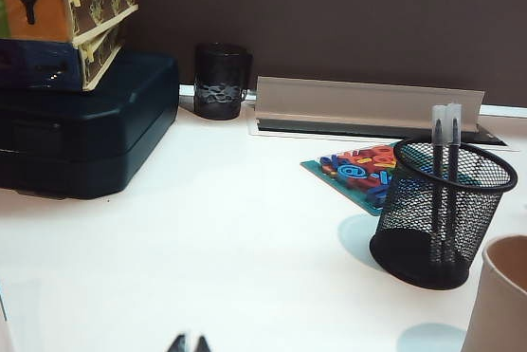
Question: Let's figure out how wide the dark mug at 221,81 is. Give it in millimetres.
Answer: roughly 91 millimetres

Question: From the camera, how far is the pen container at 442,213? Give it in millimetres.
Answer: Roughly 329 millimetres.

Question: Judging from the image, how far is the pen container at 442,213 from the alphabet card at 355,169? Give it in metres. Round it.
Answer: About 0.19 metres apart.

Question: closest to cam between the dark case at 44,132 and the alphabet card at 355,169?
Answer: the dark case

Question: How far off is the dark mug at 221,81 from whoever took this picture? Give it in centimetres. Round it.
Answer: Roughly 63 centimetres.

